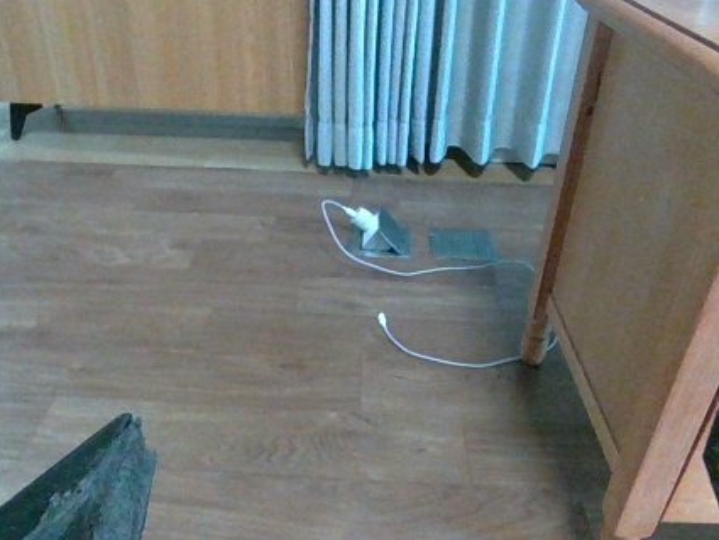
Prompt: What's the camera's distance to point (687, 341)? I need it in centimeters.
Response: Somewhere near 50.4 cm.

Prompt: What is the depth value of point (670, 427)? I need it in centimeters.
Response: Depth: 54.4 cm.

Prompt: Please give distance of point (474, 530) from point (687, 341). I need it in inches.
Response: About 13.9 in.

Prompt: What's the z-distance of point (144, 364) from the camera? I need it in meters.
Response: Maybe 0.970 m.

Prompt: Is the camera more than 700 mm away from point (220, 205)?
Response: Yes

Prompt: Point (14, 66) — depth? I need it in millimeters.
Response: It's 1613 mm away.

